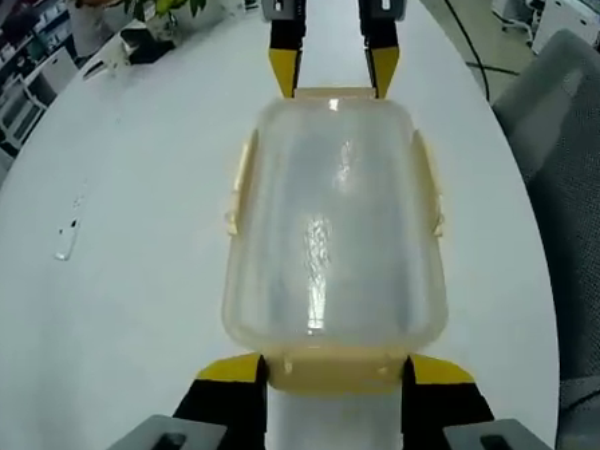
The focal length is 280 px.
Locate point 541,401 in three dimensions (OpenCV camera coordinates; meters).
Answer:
(0.204, 0.158, 0.142)

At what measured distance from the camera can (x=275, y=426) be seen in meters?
0.178

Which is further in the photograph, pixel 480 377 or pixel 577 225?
pixel 577 225

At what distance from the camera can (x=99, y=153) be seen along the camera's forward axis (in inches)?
14.92

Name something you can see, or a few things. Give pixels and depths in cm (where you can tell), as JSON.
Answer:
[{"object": "yellow end latch", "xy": [336, 363], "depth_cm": 10.8}, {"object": "white table", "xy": [101, 296], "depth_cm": 25.6}, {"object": "clear plastic container", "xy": [334, 222]}]

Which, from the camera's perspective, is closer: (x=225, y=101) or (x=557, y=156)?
(x=557, y=156)

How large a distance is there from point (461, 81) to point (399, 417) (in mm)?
435

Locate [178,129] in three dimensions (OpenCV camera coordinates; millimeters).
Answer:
(-174, -132, 359)

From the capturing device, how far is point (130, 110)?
422mm

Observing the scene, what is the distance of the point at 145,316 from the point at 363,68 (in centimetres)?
41.9

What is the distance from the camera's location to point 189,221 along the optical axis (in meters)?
0.280

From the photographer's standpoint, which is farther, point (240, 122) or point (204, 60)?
point (204, 60)

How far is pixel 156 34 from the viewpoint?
0.553 metres

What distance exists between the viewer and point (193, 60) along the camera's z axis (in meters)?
0.466

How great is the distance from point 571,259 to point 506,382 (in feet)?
0.551

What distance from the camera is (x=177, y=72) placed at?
0.454 meters

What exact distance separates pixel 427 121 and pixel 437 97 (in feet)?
0.193

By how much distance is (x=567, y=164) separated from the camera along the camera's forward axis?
0.695ft
